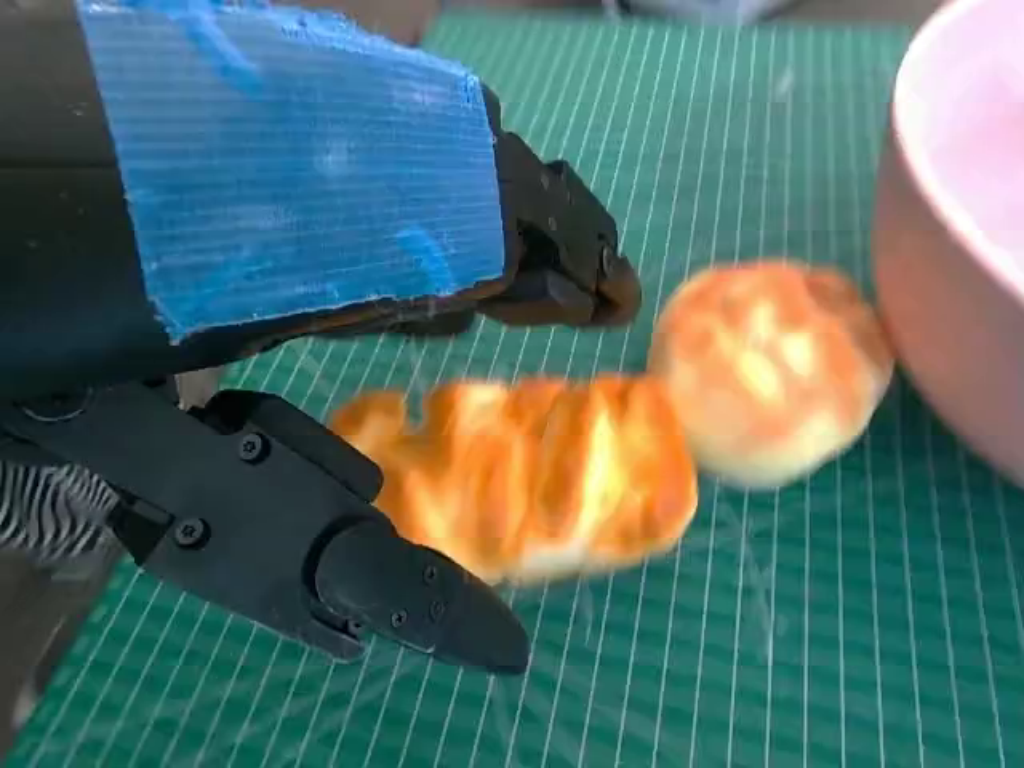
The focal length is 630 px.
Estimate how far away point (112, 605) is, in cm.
20.5
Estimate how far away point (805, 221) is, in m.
0.27
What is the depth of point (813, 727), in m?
0.17
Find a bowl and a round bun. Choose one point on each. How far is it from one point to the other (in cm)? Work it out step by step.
Bowl: at (948, 240), depth ≈ 14.6 cm
Round bun: at (770, 351), depth ≈ 18.3 cm
Offset across the image ≈ 3.6 cm
Depth offset = 18.3 - 14.6 = 3.7 cm
Distance = √(offset across the image² + depth offset²) = √(3.6² + 3.7²) = 5.2 cm
